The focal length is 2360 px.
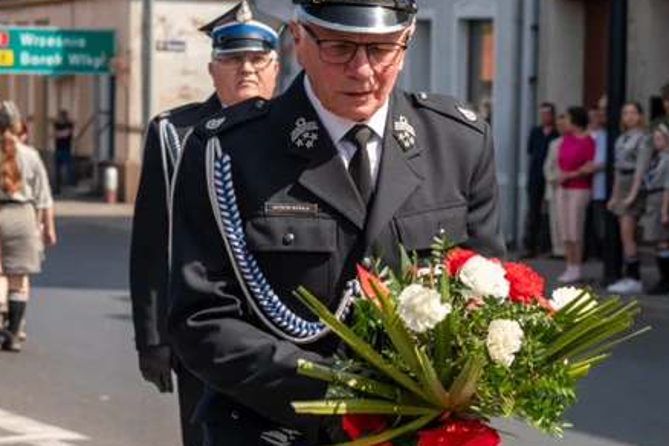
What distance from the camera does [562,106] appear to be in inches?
1241

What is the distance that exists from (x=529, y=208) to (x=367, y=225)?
2260 centimetres

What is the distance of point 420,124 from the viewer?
503 centimetres

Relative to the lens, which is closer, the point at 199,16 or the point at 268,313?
the point at 268,313

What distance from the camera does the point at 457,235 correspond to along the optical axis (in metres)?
5.01

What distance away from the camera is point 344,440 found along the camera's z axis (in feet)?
15.1

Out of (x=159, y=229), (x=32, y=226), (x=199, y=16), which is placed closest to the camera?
(x=159, y=229)

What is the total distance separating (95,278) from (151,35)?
684 inches

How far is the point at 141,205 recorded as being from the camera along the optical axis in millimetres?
7449

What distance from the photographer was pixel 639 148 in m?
22.9

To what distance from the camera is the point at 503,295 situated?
4.65m

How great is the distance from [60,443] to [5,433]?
0.62 meters

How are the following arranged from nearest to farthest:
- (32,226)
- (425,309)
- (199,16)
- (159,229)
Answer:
1. (425,309)
2. (159,229)
3. (32,226)
4. (199,16)

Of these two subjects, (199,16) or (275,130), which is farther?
(199,16)

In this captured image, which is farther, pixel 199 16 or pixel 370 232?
pixel 199 16

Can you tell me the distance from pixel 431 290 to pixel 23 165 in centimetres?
1415

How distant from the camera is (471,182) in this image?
5.08 m

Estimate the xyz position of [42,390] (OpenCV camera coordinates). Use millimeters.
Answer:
(-1938, 1108, 15586)

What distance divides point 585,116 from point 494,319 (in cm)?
1999

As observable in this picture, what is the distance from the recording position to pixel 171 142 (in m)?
7.72

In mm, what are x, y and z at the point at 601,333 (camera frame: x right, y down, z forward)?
(541, 225, 4801)

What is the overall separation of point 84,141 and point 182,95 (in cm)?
516

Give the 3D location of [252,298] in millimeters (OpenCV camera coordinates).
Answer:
(-168, 156, 4851)
